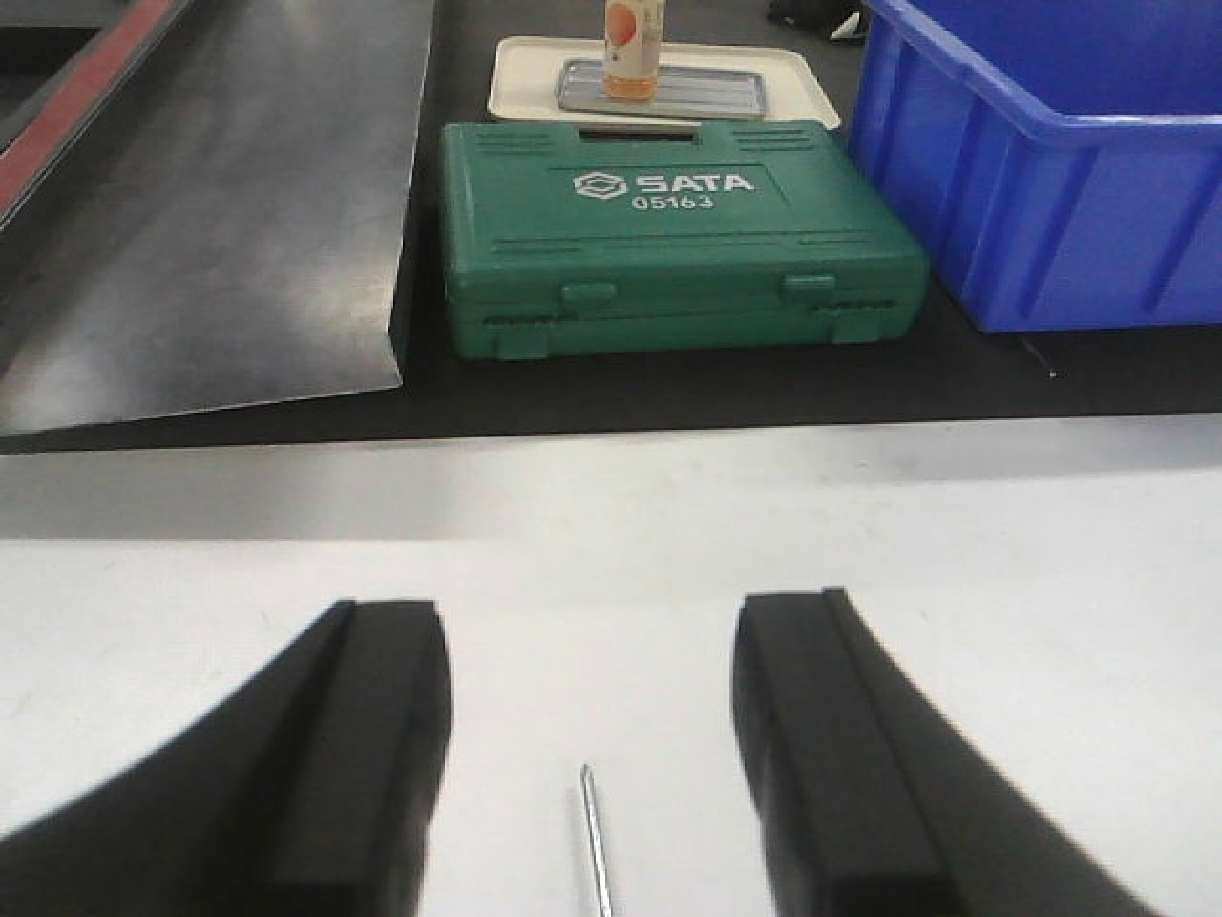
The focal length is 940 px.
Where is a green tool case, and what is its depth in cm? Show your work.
Position in the image: (736, 234)
Edges: (445, 241), (911, 238)
Apparent size = sqrt((911 - 445)^2 + (241 - 238)^2) = 466 px
Physical size ≈ 33.6 cm
Depth = focal length * physical size / apparent size = 940 * 33.6 / 466 = 67.8 cm
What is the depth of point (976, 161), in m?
0.701
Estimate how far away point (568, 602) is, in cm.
55.6
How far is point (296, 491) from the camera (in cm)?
61.8
